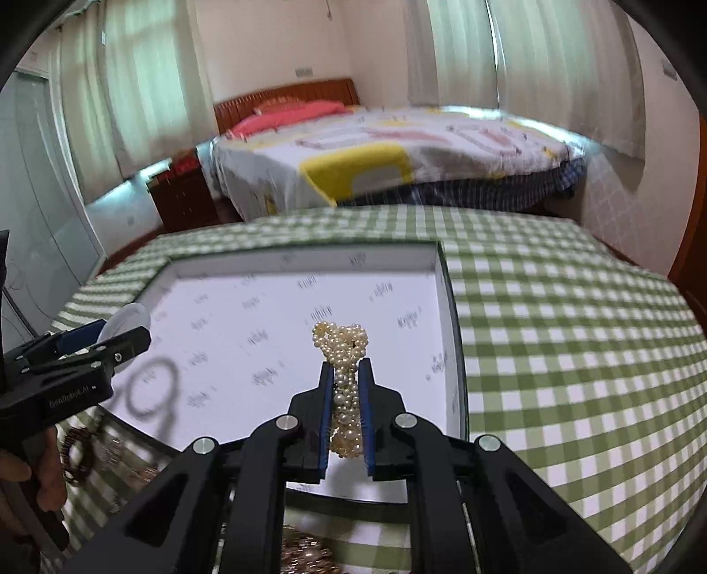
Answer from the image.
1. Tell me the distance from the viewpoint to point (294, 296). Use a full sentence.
From the lens, point (294, 296) is about 25 centimeters away.
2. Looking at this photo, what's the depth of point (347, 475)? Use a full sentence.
Looking through the camera, point (347, 475) is about 13 centimeters away.
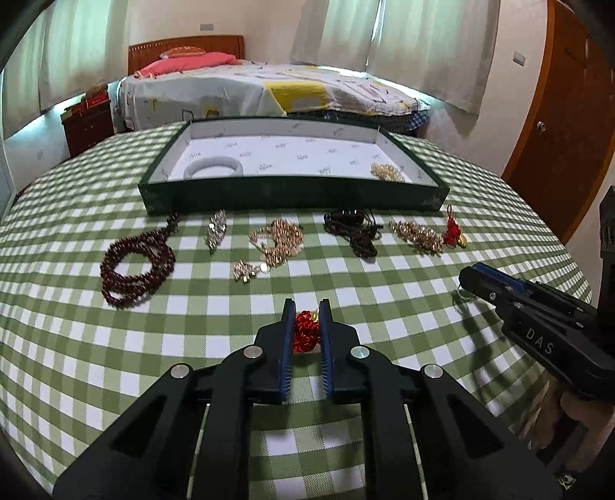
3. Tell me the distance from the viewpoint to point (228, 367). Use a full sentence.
From the lens, point (228, 367) is about 7 centimeters away.
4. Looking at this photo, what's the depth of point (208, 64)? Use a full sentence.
Looking through the camera, point (208, 64) is about 143 centimeters away.
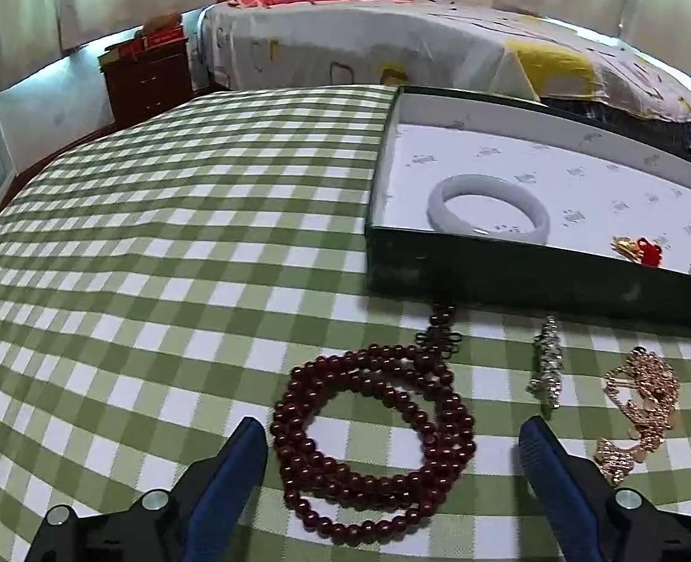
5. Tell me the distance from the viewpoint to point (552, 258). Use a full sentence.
From the lens, point (552, 258) is about 13 centimeters away.
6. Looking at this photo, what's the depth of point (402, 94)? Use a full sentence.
Looking through the camera, point (402, 94) is about 29 centimeters away.
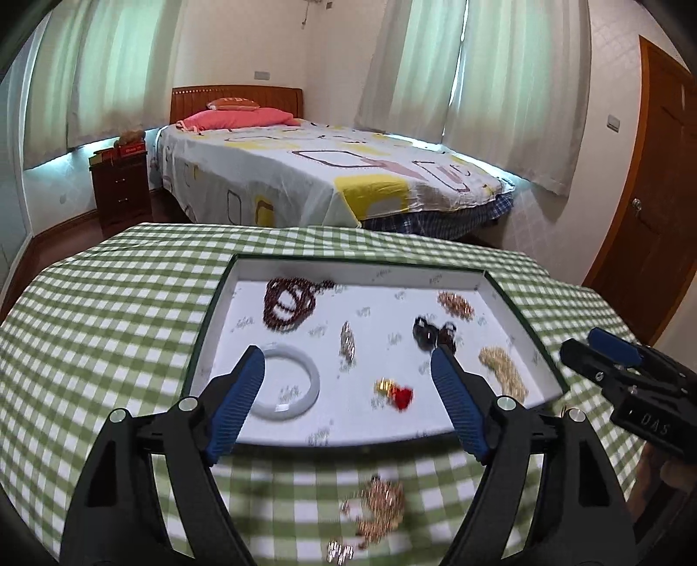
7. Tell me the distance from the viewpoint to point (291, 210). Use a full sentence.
From the lens, point (291, 210) is about 55 centimeters away.
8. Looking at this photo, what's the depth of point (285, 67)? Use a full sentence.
Looking through the camera, point (285, 67) is about 202 centimeters away.
